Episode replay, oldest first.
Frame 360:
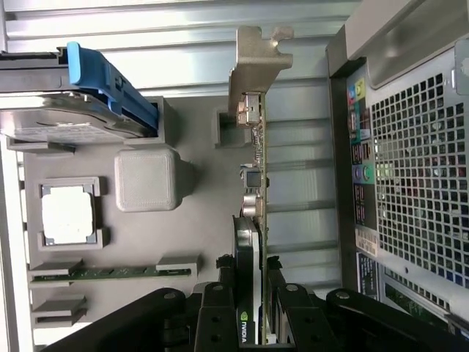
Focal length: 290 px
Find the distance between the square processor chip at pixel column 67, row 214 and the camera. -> 25.4 centimeters.
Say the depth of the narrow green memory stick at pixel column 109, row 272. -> 25.7 centimeters.
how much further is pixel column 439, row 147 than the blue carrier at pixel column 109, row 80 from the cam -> 2.6 centimeters.
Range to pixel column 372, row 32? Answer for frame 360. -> 18.7 centimeters.
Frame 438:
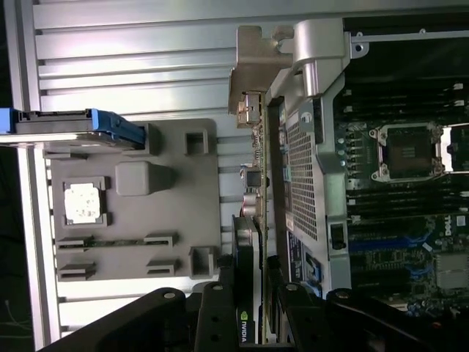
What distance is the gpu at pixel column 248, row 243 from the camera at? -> 14.4 centimeters.
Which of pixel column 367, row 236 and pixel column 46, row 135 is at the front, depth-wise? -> Pixel column 46, row 135.
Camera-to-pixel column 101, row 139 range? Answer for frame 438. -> 25.3 centimeters.
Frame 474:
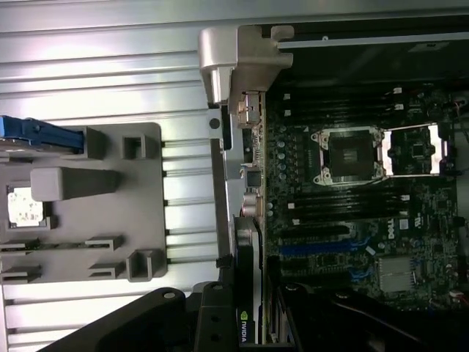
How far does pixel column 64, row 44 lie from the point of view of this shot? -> 38.6 centimeters.
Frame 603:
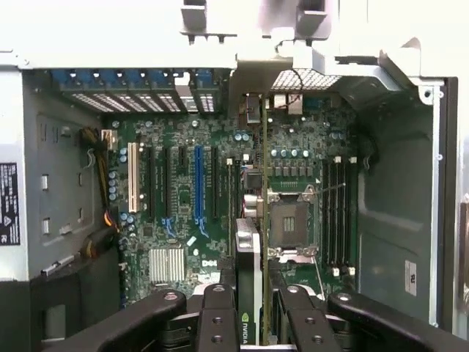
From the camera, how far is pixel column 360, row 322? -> 9.1 centimeters.
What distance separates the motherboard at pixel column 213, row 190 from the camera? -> 36.2 centimeters.
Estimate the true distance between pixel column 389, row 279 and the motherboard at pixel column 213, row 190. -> 22.2 centimeters.
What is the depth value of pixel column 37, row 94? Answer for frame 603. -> 23.7 centimeters.
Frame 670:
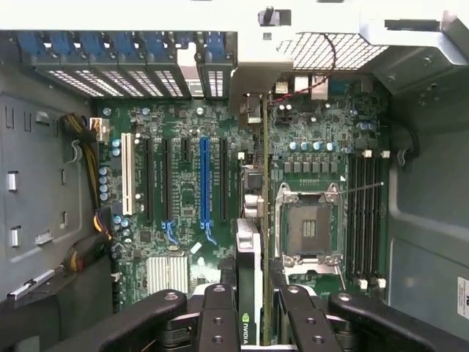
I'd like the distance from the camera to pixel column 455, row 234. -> 23.3 centimeters.
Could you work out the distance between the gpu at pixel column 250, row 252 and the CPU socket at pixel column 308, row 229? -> 20.6 centimeters.
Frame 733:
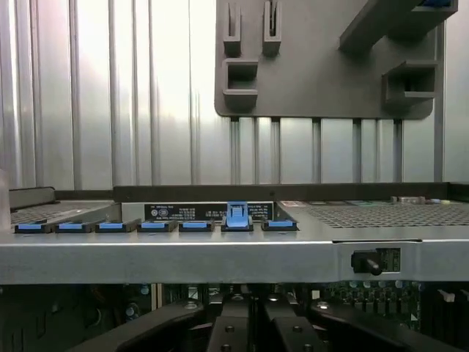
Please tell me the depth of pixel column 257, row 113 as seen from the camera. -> 27.8 centimeters.
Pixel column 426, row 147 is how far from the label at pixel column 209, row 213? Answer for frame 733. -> 21.9 centimeters.
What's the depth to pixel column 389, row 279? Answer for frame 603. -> 31.1 centimeters.
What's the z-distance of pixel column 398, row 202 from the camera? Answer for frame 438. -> 37.3 centimeters.
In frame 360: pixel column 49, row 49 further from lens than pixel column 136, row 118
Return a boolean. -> True
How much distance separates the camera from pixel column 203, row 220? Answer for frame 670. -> 31.5 centimeters.
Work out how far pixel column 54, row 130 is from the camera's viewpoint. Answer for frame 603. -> 26.0 centimeters.
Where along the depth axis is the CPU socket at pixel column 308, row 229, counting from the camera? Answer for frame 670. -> 32.3 centimeters.
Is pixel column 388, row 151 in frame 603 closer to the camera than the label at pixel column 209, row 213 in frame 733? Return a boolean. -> False
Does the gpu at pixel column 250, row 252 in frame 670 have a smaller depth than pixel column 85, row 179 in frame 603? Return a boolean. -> True
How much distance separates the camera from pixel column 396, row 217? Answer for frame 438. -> 37.4 centimeters.
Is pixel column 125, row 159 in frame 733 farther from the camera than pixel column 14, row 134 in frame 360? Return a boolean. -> True
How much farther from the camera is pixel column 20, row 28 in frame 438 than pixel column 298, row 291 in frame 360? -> 28.0 centimeters.
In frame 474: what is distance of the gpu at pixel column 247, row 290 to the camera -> 13.7 centimeters.
